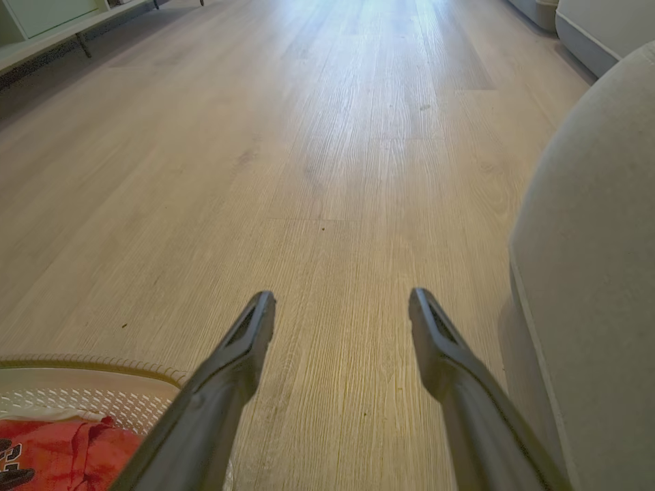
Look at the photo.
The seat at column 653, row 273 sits 0.184 metres from the camera.
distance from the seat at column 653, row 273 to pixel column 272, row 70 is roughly 1.312 metres
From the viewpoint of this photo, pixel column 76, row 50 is 1.733 metres away.
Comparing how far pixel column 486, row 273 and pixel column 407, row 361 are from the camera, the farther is pixel column 486, row 273.
